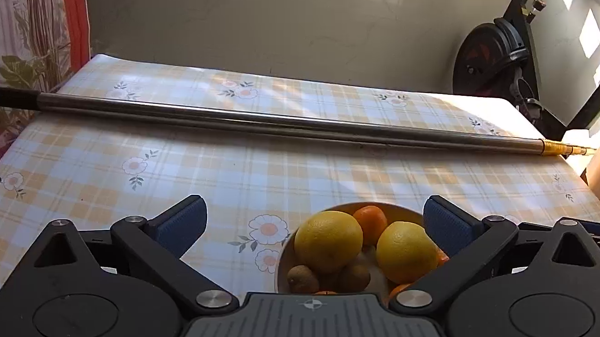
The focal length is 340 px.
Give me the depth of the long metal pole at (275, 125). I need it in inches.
17.7 inches

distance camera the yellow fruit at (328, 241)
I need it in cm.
26.7 centimetres

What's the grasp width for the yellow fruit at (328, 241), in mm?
62 millimetres

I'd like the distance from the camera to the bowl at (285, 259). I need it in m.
0.273 metres

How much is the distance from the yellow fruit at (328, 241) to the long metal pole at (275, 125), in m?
0.215 metres

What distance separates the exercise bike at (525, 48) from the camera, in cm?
110.3 centimetres

